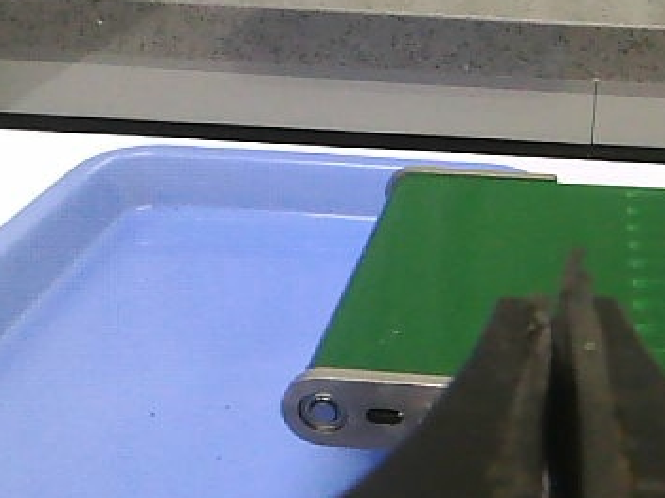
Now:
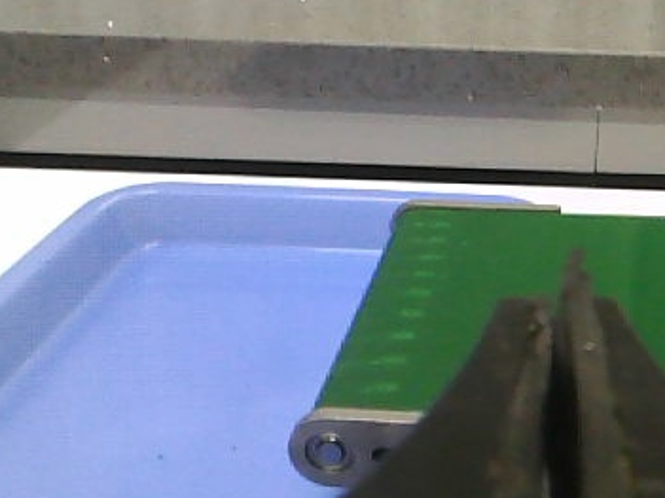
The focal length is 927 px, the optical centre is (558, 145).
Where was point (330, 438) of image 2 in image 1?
[324, 398]
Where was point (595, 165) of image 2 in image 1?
[592, 137]
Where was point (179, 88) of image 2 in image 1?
[174, 52]
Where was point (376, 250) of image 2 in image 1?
[370, 217]
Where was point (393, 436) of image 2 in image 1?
[386, 396]
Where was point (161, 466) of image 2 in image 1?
[154, 425]
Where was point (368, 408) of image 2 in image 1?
[362, 367]
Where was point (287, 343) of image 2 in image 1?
[280, 307]
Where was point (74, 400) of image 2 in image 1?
[66, 359]
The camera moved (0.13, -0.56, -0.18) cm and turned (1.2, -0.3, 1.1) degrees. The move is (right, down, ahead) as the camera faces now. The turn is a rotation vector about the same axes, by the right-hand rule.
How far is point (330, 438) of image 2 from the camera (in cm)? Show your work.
Match in image 1: (324, 398)
Lens distortion: small
Corrected for the turn = (324, 398) rotated by (-1.2, 0.3, -1.1) degrees = (333, 423)
Shift in y = 423 - 438 = -15 px
Pixels from centre = 423 - 145 = 278 px
Depth = (focal length * move down - pixels from centre * move ahead) / shift = (927 * (-0.56) - 278 * (-0.18)) / (-15) = (-519.12 - (-50.04)) / (-15) = -469.08 / (-15) = 31.3 cm
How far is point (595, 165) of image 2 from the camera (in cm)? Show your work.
Match in image 1: (592, 137)
Lens distortion: small
Corrected for the turn = (592, 137) rotated by (-1.2, 0.3, -1.1) degrees = (597, 156)
Shift in y = 156 - 165 = -9 px, too small to triangulate
Depth by eye ~ 64.3 cm
